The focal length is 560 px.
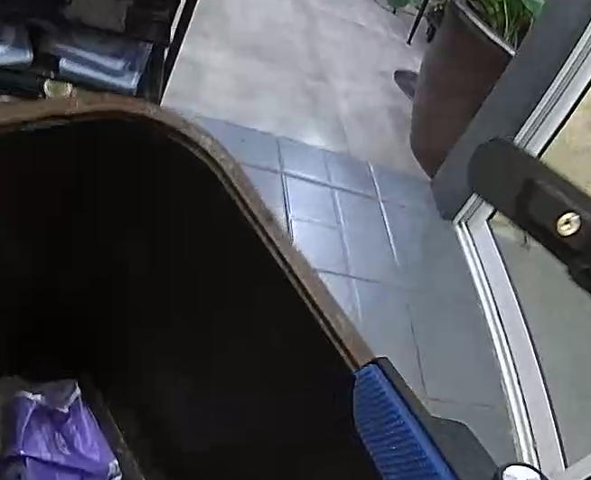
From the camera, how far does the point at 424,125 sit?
1950 millimetres

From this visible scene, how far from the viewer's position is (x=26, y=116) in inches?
10.31

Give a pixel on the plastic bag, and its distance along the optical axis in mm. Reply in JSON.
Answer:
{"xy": [53, 467], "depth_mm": 362}

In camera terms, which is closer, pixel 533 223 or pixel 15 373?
pixel 533 223

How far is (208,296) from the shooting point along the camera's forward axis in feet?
1.10

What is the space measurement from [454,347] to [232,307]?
1109 millimetres

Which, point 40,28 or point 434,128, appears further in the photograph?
point 434,128

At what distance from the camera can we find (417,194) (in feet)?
5.59

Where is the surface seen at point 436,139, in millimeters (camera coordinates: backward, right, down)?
(-1889, 503, -339)

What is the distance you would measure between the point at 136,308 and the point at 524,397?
1.16m

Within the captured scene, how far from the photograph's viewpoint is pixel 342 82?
7.108ft

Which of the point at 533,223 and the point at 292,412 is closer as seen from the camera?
the point at 533,223

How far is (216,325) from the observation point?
335 mm

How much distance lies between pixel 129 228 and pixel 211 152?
85 millimetres

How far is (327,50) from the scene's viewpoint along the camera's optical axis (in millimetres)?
2349

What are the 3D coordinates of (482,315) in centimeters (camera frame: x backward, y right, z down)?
(-144.1, 51.3, 20.3)

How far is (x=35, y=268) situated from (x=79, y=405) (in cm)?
13.1

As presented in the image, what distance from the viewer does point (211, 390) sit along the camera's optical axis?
35.6cm
